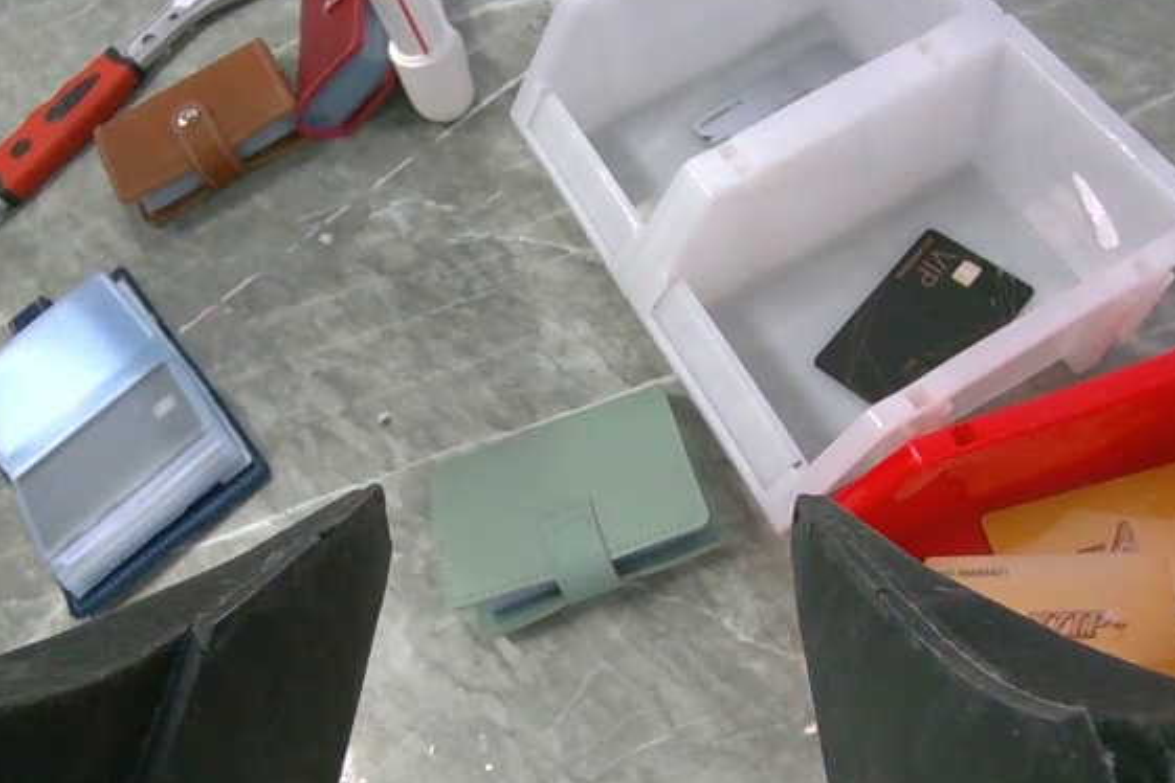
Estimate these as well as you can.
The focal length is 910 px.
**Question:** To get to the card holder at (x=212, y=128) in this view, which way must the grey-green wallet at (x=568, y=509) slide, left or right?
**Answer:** Left.

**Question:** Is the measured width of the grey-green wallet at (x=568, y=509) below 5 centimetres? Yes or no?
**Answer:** No.

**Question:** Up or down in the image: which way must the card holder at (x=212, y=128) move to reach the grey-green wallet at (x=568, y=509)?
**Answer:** Down.

